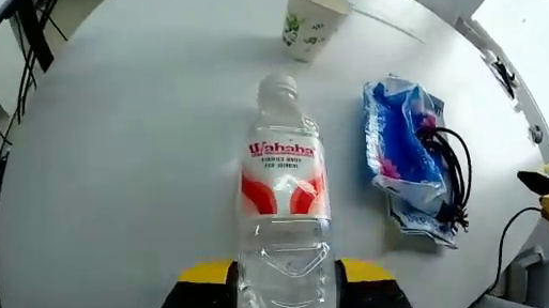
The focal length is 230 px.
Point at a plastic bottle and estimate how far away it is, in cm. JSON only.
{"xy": [286, 265], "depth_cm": 10.0}
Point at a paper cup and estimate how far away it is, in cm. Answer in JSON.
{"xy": [317, 10], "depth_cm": 18.0}
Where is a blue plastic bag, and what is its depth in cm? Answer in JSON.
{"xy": [398, 106], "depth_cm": 21.6}
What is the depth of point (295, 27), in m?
0.208
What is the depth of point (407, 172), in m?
0.185
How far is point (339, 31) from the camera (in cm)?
31.5
